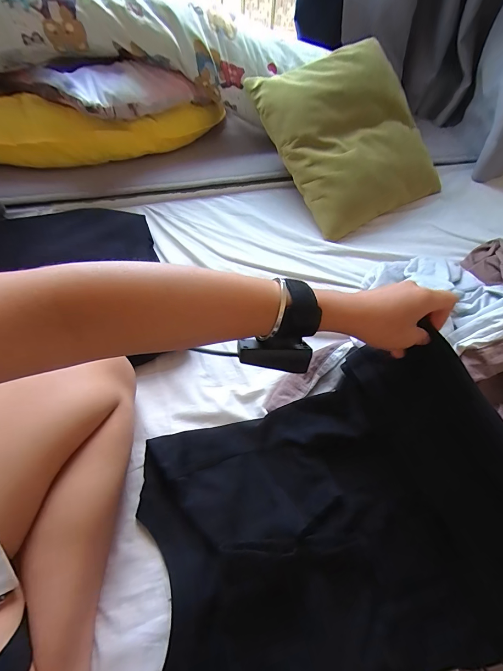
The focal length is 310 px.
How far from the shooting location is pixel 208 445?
0.44m

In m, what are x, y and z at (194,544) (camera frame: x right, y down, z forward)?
(-0.068, 0.248, 0.371)

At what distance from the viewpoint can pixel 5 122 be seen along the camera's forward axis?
677 mm

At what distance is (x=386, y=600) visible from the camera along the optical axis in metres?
0.35

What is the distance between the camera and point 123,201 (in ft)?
2.45

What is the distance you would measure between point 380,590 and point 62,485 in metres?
0.37

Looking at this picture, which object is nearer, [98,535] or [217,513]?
[98,535]

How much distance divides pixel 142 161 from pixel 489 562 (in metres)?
0.99

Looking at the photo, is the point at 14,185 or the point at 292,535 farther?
the point at 14,185

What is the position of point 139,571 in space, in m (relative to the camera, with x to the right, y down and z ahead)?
(-0.132, 0.279, 0.370)

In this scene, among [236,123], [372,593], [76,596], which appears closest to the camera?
[76,596]

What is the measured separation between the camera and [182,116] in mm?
797

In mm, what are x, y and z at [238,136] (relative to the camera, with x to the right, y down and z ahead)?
(-40, -585, 922)

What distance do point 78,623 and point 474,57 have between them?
1.52m

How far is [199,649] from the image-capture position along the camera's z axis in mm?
325

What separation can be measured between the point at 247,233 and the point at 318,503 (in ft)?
1.85

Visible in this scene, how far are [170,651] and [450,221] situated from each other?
977mm

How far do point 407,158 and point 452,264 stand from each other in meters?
0.32

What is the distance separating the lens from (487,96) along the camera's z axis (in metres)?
0.88

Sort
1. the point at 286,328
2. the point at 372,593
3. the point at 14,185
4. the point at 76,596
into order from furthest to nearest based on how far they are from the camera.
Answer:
the point at 14,185
the point at 372,593
the point at 76,596
the point at 286,328

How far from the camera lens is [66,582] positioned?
0.31 meters

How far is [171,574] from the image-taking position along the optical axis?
359mm

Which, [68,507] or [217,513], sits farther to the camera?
[217,513]
